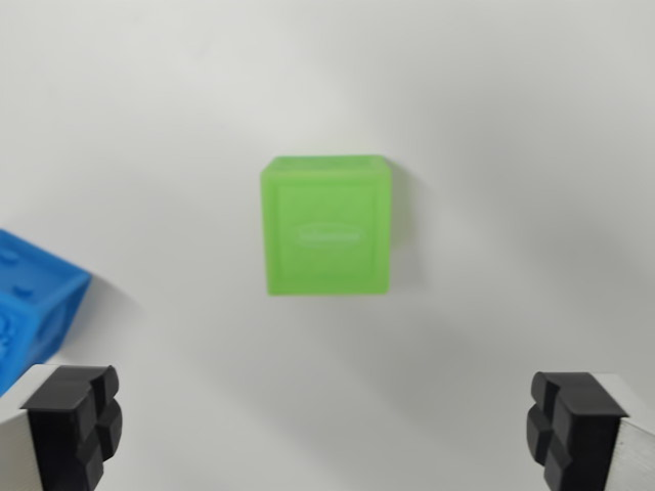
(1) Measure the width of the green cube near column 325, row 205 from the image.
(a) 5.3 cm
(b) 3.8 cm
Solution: (a) 5.3 cm
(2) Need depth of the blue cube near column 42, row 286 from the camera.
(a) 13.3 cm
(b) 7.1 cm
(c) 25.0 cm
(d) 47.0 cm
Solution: (c) 25.0 cm
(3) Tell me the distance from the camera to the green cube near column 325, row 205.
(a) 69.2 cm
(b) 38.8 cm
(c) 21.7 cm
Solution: (c) 21.7 cm
